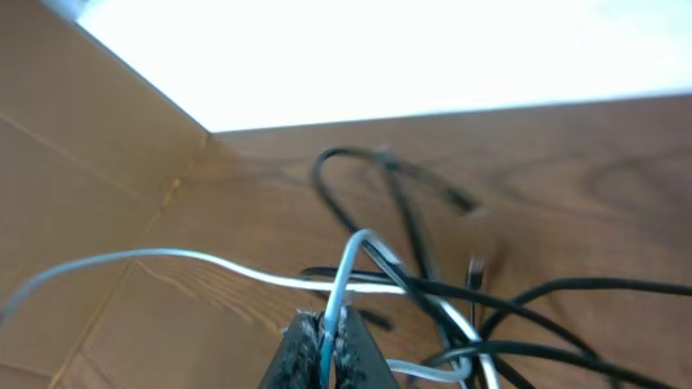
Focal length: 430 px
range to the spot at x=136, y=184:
890mm
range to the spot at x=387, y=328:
460mm
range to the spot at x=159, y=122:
915mm
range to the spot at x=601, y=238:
391mm
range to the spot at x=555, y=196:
436mm
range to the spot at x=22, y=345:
761mm
